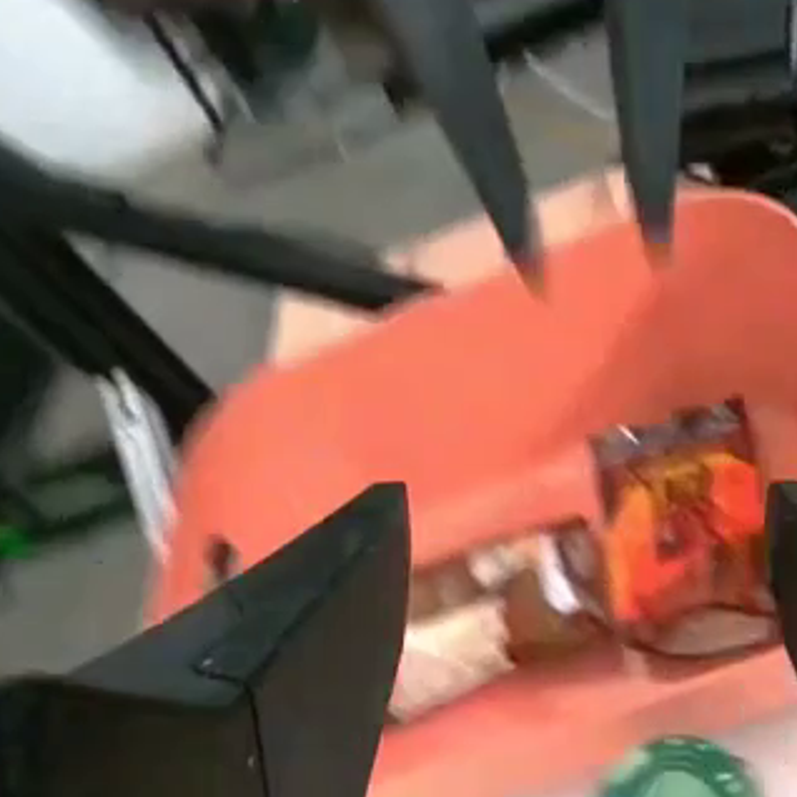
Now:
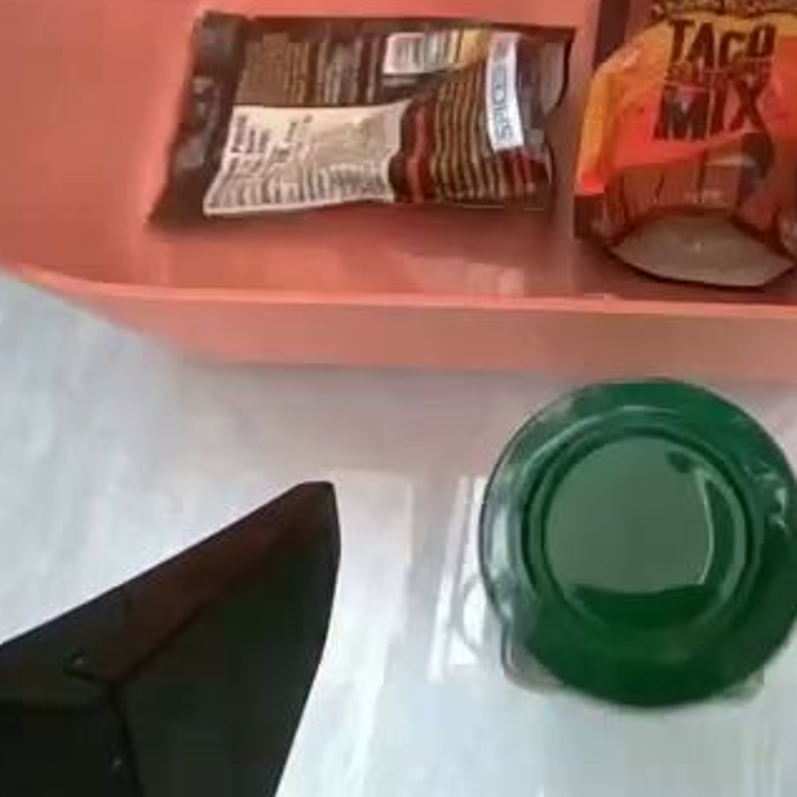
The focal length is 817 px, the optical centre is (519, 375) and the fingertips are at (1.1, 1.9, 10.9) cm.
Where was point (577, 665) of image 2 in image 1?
out of view
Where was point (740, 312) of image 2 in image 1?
[745, 667]
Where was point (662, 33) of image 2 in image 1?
[642, 493]
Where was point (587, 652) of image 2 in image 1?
out of view
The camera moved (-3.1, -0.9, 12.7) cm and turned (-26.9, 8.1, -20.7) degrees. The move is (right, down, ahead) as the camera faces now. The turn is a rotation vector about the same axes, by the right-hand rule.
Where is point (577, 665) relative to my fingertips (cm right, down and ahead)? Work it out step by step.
In image 1: out of view, so can't triangulate
Depth ≈ 9.9 cm
Right of the camera = (x - centre x) · depth / focal length = (577 - 519) · 9.9 / 817 = 0.7 cm
Down from the camera = (y - centre y) · depth / focal length = (665 - 375) · 9.9 / 817 = 3.5 cm
Offset = (right, down, depth) - fingertips = (0.7, 3.5, 9.9) - (1.1, 1.9, 10.9) = (-0.4, 1.6, -1.0) cm
Between the fingers? maybe
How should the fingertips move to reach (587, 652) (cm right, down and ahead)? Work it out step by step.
In image 1: out of view, so can't triangulate
Depth ≈ 9.9 cm
Right of the camera = (x - centre x) · depth / focal length = (587 - 519) · 9.9 / 817 = 0.8 cm
Down from the camera = (y - centre y) · depth / focal length = (652 - 375) · 9.9 / 817 = 3.4 cm
Offset = (right, down, depth) - fingertips = (0.8, 3.4, 9.9) - (1.1, 1.9, 10.9) = (-0.3, 1.5, -1.0) cm
Between the fingers? maybe
